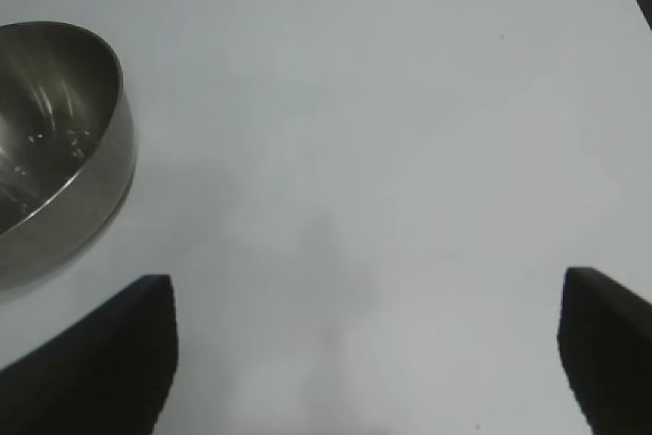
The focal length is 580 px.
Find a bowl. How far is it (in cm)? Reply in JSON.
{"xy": [96, 171], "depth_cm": 37.1}
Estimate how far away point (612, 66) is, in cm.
46.0
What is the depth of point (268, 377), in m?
0.34
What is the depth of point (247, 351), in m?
0.35
